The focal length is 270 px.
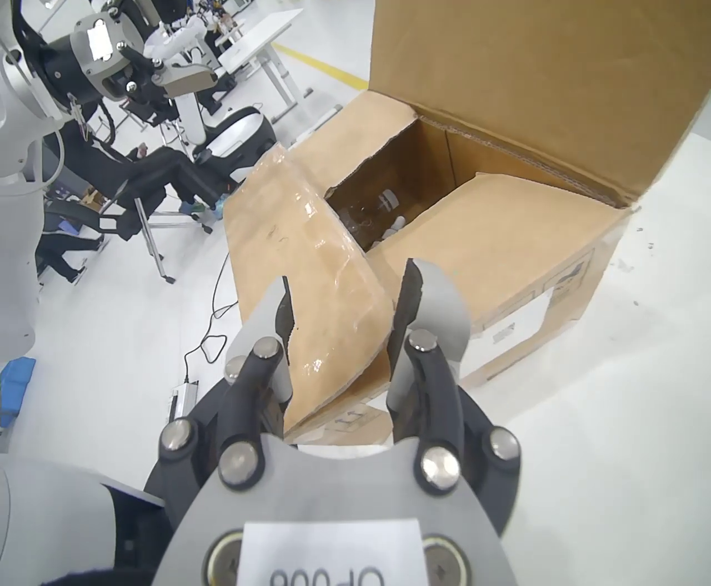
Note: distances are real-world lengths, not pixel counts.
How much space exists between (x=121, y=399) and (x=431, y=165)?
214.4cm

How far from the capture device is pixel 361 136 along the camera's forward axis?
269 mm

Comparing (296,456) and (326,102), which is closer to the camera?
(296,456)

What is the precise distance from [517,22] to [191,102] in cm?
233.8

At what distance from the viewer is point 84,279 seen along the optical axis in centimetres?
297.6

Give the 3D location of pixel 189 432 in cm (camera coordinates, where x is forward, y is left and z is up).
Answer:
(6.7, 4.1, -3.8)

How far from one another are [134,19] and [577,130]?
15.74 inches

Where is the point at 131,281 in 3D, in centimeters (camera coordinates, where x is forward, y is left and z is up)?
(228.1, 188.4, 1.1)

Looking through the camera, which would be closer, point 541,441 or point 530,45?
point 530,45

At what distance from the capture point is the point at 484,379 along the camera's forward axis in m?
0.240

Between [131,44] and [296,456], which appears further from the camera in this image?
[131,44]

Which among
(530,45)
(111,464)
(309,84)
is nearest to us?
(530,45)

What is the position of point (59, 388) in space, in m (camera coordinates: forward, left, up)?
(2.081, 2.430, -0.897)

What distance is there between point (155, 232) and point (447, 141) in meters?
2.970

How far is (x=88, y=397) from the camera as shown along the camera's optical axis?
5.870ft

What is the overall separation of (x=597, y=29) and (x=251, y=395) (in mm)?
213

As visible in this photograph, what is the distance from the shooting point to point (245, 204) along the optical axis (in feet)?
0.996

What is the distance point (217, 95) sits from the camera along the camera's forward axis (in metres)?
3.780

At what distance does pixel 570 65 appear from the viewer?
0.404 feet

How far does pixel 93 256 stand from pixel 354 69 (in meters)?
3.715

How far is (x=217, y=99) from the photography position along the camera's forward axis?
3785 millimetres

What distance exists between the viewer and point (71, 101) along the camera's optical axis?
233 mm

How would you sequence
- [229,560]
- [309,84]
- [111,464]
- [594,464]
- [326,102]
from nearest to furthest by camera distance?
[229,560], [594,464], [111,464], [326,102], [309,84]
